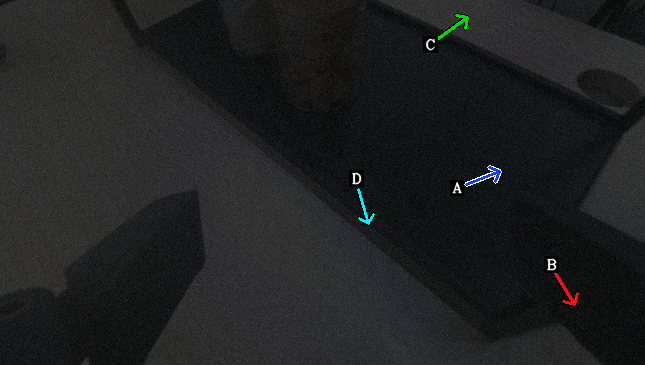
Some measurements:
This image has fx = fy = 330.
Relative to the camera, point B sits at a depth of 7 cm.
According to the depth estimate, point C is 36 cm from the camera.
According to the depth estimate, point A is 23 cm from the camera.
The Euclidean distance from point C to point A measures 21 cm.
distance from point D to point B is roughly 14 cm
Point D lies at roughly 21 cm from the camera.
